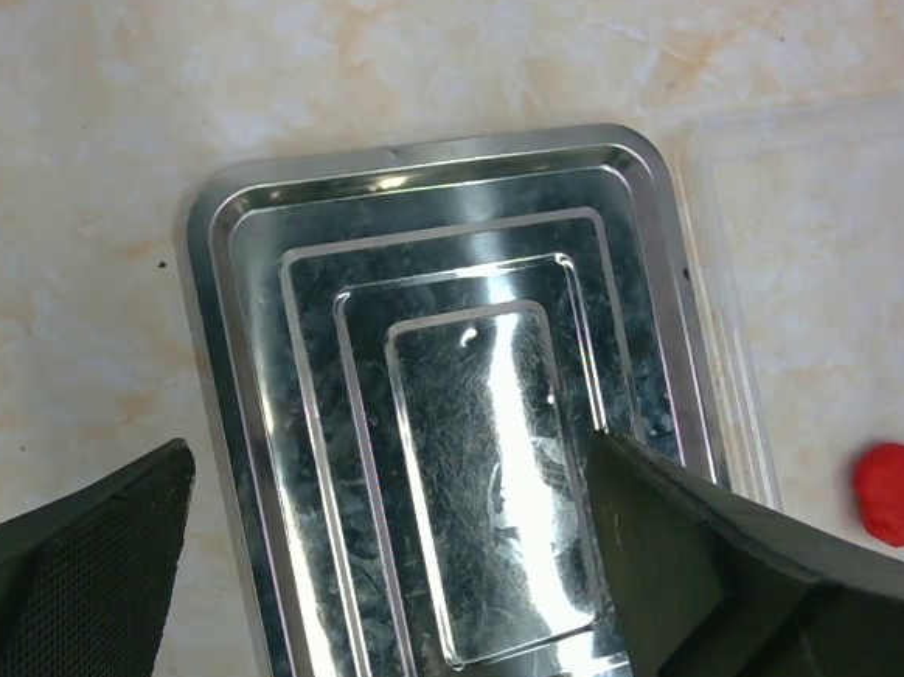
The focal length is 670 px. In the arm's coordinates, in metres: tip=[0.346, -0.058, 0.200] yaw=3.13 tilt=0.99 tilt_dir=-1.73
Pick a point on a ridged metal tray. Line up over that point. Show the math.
Ridged metal tray: pixel (210, 303)
Where the gripper would land: (317, 444)
Offset right in the image ≈ -0.052 m
Offset up in the image ≈ 0.065 m
Image right, in the arm's axes = (cos(yaw), sin(yaw)) = (cos(3.13), sin(3.13)) = (-1.000, 0.012)
Image up, in the arm's axes = (-sin(yaw), cos(yaw)) = (-0.012, -1.000)
Move = offset right × image right + offset up × image up = -0.052 × (-1.000, 0.012) + 0.065 × (-0.012, -1.000) = (0.051, -0.066) m
New position = tip + move = (0.346, -0.058) + (0.051, -0.066) = (0.397, -0.124) m
Length of the move = √(0.051² + (-0.066)²) = 0.083 m
Lined up before the move (within 0.02 m)? 0.083 ≥ 0.02, so no
